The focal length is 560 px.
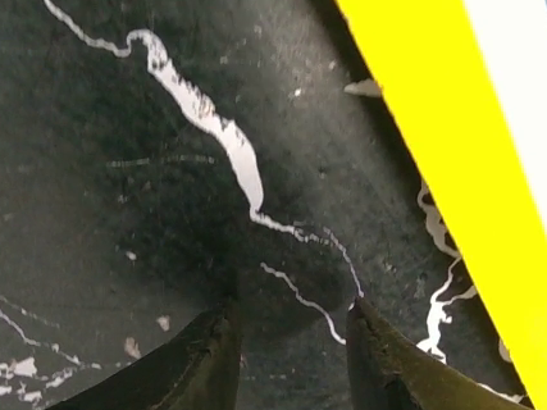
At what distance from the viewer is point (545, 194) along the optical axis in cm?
13.7

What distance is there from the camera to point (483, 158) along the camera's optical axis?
12.9 centimetres

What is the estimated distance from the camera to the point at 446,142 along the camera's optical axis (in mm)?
127

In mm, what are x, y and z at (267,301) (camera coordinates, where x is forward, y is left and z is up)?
(150, 2, -26)

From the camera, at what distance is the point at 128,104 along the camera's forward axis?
0.12m

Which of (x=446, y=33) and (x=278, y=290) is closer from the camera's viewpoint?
(x=446, y=33)

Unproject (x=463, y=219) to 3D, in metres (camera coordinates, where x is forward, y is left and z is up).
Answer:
(0.138, -0.048, -0.004)

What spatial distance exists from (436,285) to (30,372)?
0.376ft

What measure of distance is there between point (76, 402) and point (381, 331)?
60mm

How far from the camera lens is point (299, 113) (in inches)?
5.00

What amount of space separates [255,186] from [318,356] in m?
0.06

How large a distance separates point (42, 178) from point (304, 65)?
0.203 ft

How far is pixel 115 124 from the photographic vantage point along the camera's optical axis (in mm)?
121

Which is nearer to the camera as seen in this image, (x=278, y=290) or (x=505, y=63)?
(x=505, y=63)

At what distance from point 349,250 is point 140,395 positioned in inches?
3.12

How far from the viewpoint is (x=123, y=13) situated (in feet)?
0.36

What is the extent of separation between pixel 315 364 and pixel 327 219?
0.165 feet

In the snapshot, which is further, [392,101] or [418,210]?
[418,210]

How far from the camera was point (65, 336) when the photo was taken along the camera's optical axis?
0.14 meters

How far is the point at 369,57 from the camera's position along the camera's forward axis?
0.12 meters

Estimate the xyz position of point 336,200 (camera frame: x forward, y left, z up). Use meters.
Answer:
(0.139, -0.016, 0.001)
